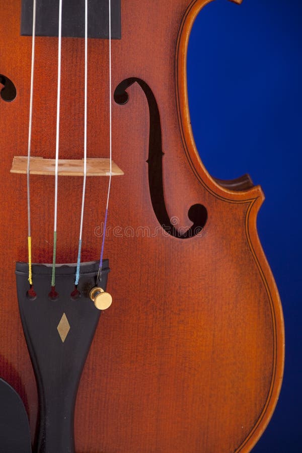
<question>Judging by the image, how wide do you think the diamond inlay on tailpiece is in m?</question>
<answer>approximately 0.006 m</answer>
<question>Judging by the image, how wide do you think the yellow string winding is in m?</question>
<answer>approximately 0.001 m</answer>
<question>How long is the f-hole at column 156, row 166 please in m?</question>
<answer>approximately 0.077 m</answer>
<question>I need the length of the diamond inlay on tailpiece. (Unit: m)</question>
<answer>approximately 0.012 m</answer>
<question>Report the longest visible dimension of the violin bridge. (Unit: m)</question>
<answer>approximately 0.046 m</answer>
